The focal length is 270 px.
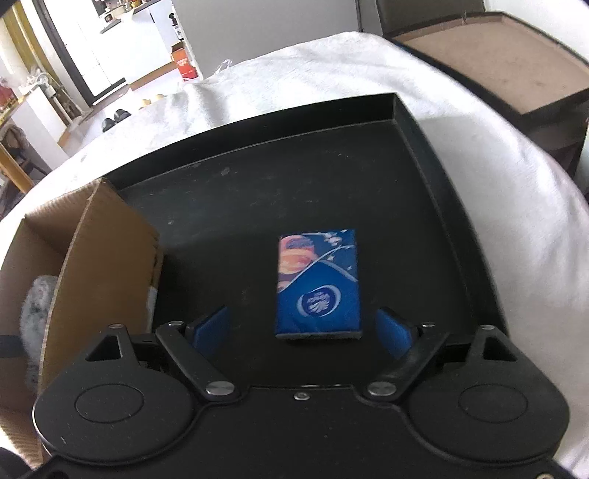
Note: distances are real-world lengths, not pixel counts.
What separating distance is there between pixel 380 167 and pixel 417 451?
0.707 ft

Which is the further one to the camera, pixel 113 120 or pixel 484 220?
pixel 113 120

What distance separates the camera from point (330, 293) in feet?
0.50

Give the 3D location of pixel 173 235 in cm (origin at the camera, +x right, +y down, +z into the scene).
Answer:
(-11.5, -0.7, 22.7)

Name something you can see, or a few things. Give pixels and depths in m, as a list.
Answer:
- black tray (445, 206): 0.176 m
- blue tissue packet (317, 283): 0.156 m

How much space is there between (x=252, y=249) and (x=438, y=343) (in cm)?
15.3

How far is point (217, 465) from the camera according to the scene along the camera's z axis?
3.4 cm

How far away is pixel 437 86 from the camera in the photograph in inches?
10.54

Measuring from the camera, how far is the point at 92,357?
6.2cm

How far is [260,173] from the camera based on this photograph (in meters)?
0.24

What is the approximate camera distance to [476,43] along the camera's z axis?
0.34 metres

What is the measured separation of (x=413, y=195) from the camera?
7.86 inches

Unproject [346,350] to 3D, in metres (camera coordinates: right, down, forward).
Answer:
(0.026, 0.063, 0.151)

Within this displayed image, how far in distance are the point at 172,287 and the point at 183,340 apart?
0.447 ft

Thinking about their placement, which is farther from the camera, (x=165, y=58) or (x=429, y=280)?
(x=165, y=58)

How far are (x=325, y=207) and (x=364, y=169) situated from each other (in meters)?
0.05

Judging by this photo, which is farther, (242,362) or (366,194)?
(366,194)

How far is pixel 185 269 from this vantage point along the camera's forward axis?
0.20 meters
